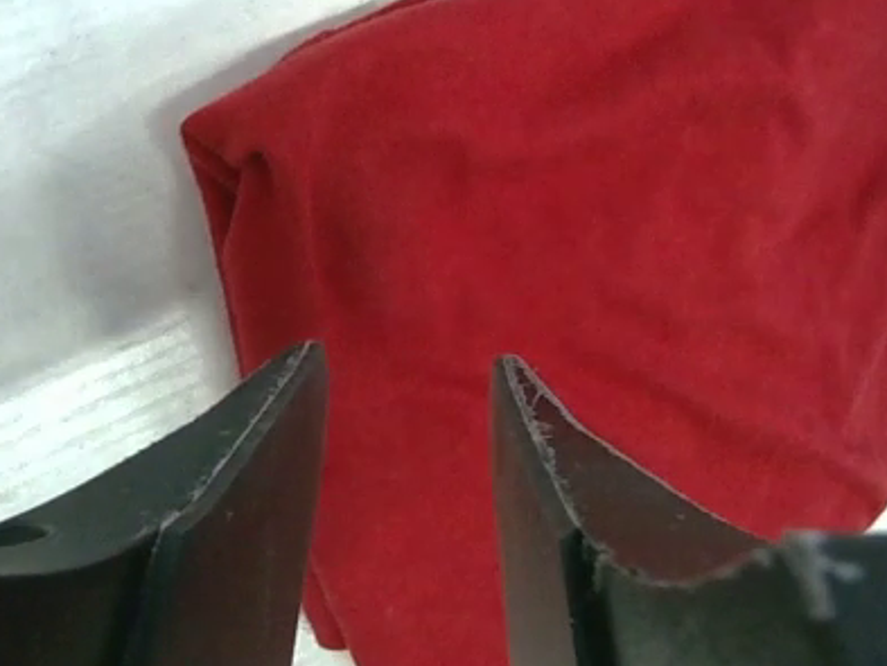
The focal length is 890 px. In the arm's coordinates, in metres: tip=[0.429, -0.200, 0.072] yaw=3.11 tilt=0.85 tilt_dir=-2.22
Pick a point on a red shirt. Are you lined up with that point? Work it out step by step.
Red shirt: pixel (664, 170)
Where the gripper would land if it went straight down: (289, 307)
Gap right in the picture ≈ 0.106 m
Gap up in the picture ≈ 0.023 m
Picture right, in the arm's axes = (cos(yaw), sin(yaw)) = (cos(3.11), sin(3.11)) = (-1.000, 0.032)
Picture up, in the arm's axes = (-sin(yaw), cos(yaw)) = (-0.032, -1.000)
Move = gap right × picture right + gap up × picture up = 0.106 × (-1.000, 0.032) + 0.023 × (-0.032, -1.000) = (-0.107, -0.020) m
Target = tip + move = (0.429, -0.200) + (-0.107, -0.020) = (0.322, -0.220) m
Distance to move = √((-0.107)² + (-0.020)²) = 0.109 m
Lined up (within 0.02 m)? 0.109 ≥ 0.02, so no
